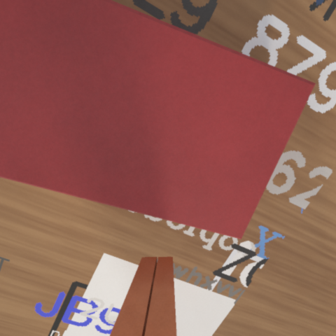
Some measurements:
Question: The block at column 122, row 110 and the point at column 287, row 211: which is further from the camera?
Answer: the point at column 287, row 211

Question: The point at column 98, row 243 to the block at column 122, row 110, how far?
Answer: 7.5 cm

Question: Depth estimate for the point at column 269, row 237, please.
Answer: 10.8 cm

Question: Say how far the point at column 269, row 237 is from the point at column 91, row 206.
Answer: 8.6 cm

